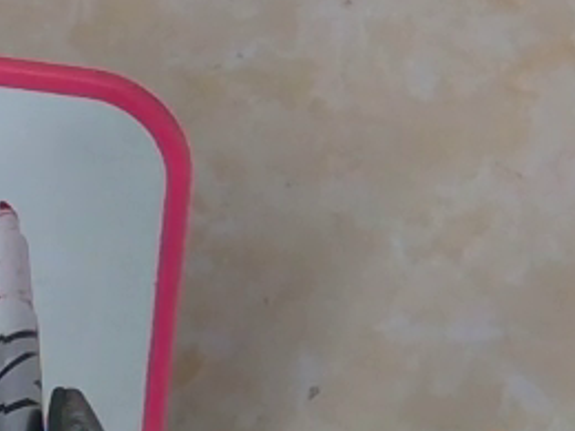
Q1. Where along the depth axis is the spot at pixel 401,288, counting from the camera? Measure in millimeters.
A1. about 438 millimeters

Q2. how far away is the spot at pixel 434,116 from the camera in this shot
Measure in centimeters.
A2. about 45.7 centimeters

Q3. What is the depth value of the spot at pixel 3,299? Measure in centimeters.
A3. about 15.4 centimeters

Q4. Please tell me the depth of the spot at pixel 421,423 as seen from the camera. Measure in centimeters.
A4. about 42.5 centimeters

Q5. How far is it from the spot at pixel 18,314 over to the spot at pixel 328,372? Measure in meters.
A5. about 0.289 meters

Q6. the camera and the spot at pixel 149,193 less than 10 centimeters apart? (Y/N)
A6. N

